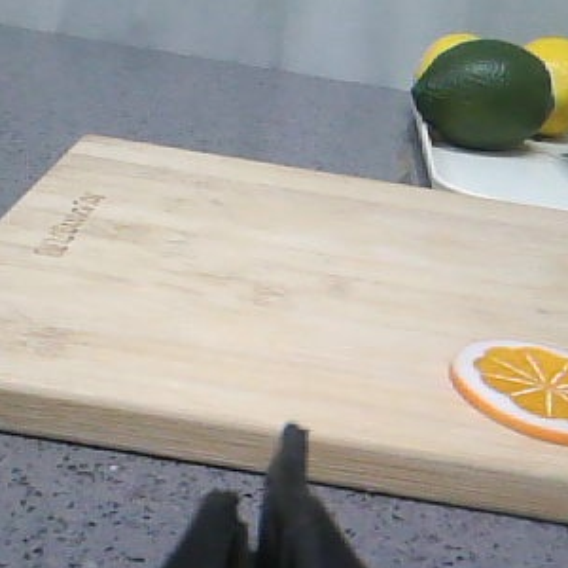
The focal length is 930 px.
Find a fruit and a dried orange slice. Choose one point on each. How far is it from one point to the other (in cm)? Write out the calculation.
Fruit: at (481, 93), depth ~ 56.4 cm
Dried orange slice: at (548, 392), depth ~ 27.8 cm
Gap across the image ~ 17.4 cm
Depth gap = 56.4 - 27.8 = 28.6 cm
Total distance = sqrt(gap across the image**2 + depth gap**2) = sqrt(17.4**2 + 28.6**2) = 33.5 cm
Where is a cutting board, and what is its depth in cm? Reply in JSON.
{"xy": [169, 301], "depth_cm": 30.7}
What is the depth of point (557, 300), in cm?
35.5
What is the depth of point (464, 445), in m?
0.254
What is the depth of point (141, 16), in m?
0.744
